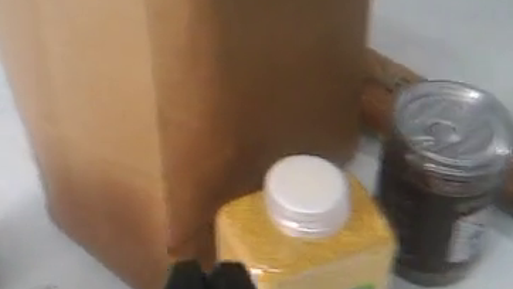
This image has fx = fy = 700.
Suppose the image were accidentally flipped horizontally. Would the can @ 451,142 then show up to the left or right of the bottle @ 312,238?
left

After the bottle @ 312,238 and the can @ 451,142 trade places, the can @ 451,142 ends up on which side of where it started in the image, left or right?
left

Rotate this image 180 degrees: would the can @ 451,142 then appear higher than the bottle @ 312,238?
no

